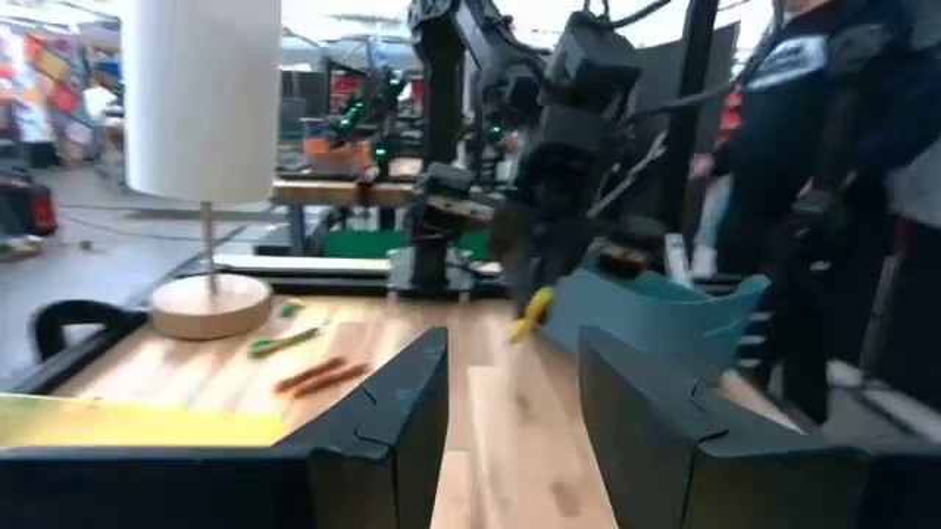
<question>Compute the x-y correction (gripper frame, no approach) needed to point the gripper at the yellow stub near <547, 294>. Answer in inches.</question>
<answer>Move 2 inches right and 3 inches down.</answer>
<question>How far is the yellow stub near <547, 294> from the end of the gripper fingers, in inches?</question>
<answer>8 inches from the fingertips.</answer>
